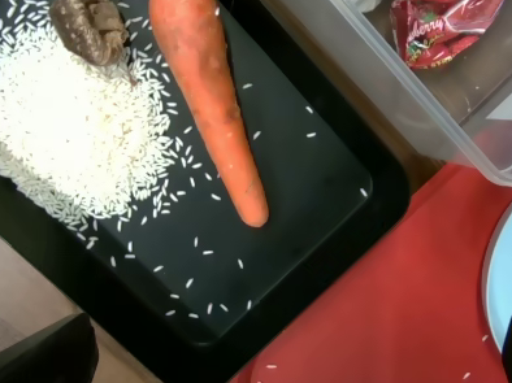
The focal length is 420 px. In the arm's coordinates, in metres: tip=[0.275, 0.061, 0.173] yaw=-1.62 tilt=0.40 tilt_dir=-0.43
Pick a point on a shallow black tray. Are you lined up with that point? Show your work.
Shallow black tray: pixel (326, 223)
Spot straight below the gripper: (258, 216)
Offset right in the picture ~ 0.047 m
Offset up in the picture ~ -0.008 m
Picture right, in the arm's axes = (cos(yaw), sin(yaw)) = (cos(-1.62), sin(-1.62)) = (-0.049, -0.999)
Picture up, in the arm's axes = (-sin(yaw), cos(yaw)) = (0.999, -0.049)
Move = offset right * picture right + offset up * picture up = 0.047 * (-0.049, -0.999) + (-0.008) * (0.999, -0.049) = (-0.010, -0.047) m
Goal = tip + move = (0.275, 0.061) + (-0.010, -0.047) = (0.265, 0.014) m
Length of the move = sqrt((-0.010)**2 + (-0.047)**2) = 0.048 m
Lined up (within 0.02 m)? 0.048 >= 0.02, so no
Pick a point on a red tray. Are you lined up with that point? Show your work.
Red tray: pixel (385, 355)
Spot straight below the gripper: (258, 216)
Offset right in the picture ~ 0.091 m
Offset up in the picture ~ -0.105 m
Picture right, in the arm's axes = (cos(yaw), sin(yaw)) = (cos(-1.62), sin(-1.62)) = (-0.049, -0.999)
Picture up, in the arm's axes = (-sin(yaw), cos(yaw)) = (0.999, -0.049)
Move = offset right * picture right + offset up * picture up = 0.091 * (-0.049, -0.999) + (-0.105) * (0.999, -0.049) = (-0.109, -0.086) m
Goal = tip + move = (0.275, 0.061) + (-0.109, -0.086) = (0.166, -0.025) m
Length of the move = sqrt((-0.109)**2 + (-0.086)**2) = 0.139 m
Lined up (within 0.02 m)? 0.139 >= 0.02, so no
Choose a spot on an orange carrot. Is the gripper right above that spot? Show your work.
Orange carrot: pixel (186, 21)
Spot straight below the gripper: (258, 216)
Offset right in the picture ~ -0.040 m
Offset up in the picture ~ 0.111 m
Picture right, in the arm's axes = (cos(yaw), sin(yaw)) = (cos(-1.62), sin(-1.62)) = (-0.049, -0.999)
Picture up, in the arm's axes = (-sin(yaw), cos(yaw)) = (0.999, -0.049)
Move = offset right * picture right + offset up * picture up = -0.040 * (-0.049, -0.999) + 0.111 * (0.999, -0.049) = (0.113, 0.035) m
Goal = tip + move = (0.275, 0.061) + (0.113, 0.035) = (0.388, 0.096) m
Length of the move = sqrt(0.113**2 + 0.035**2) = 0.118 m
Lined up (within 0.02 m)? 0.118 >= 0.02, so no
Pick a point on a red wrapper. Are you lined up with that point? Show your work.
Red wrapper: pixel (442, 14)
Spot straight below the gripper: (258, 216)
Offset right in the picture ~ 0.119 m
Offset up in the picture ~ 0.131 m
Picture right, in the arm's axes = (cos(yaw), sin(yaw)) = (cos(-1.62), sin(-1.62)) = (-0.049, -0.999)
Picture up, in the arm's axes = (-sin(yaw), cos(yaw)) = (0.999, -0.049)
Move = offset right * picture right + offset up * picture up = 0.119 * (-0.049, -0.999) + 0.131 * (0.999, -0.049) = (0.125, -0.125) m
Goal = tip + move = (0.275, 0.061) + (0.125, -0.125) = (0.400, -0.064) m
Length of the move = sqrt(0.125**2 + (-0.125)**2) = 0.177 m
Lined up (within 0.02 m)? 0.177 >= 0.02, so no
